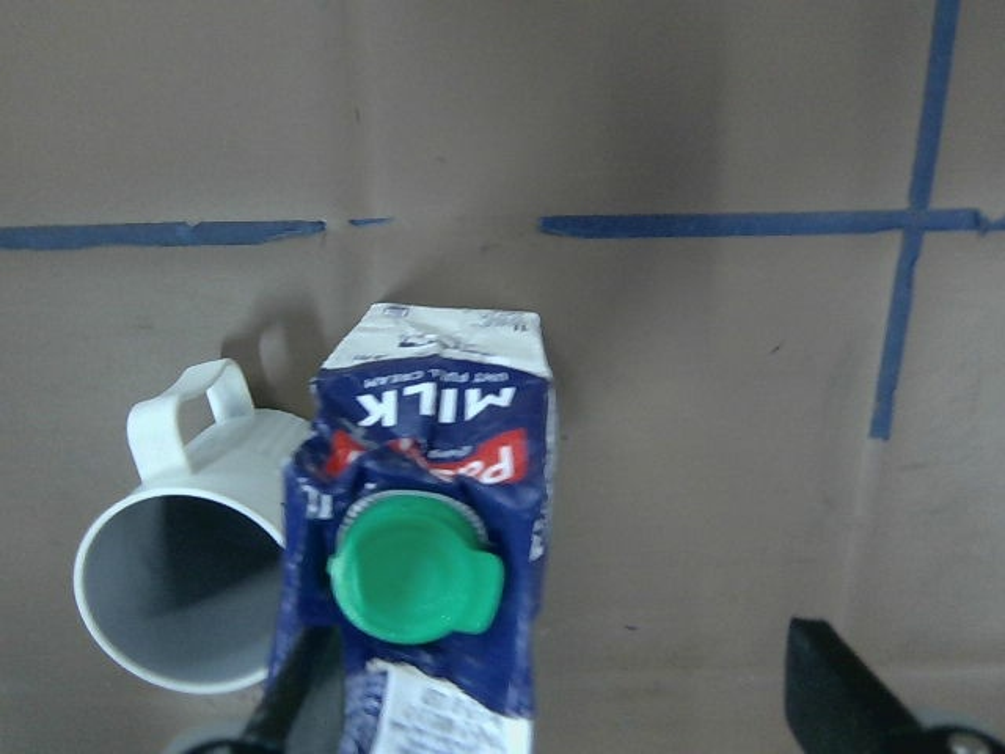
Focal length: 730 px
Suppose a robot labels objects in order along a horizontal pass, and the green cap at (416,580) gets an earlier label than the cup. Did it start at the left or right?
right

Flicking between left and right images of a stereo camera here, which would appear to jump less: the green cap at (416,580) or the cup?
the cup

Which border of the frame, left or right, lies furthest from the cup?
right

